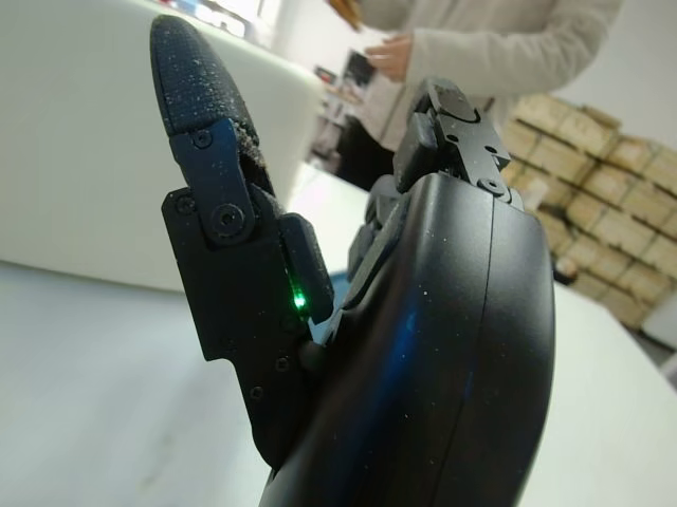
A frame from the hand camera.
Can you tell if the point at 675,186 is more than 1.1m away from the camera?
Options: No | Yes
Yes
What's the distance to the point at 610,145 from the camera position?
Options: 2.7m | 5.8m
2.7m
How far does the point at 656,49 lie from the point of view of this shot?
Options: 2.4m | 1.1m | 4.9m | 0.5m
2.4m
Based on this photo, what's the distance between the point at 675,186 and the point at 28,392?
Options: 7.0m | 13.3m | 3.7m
3.7m
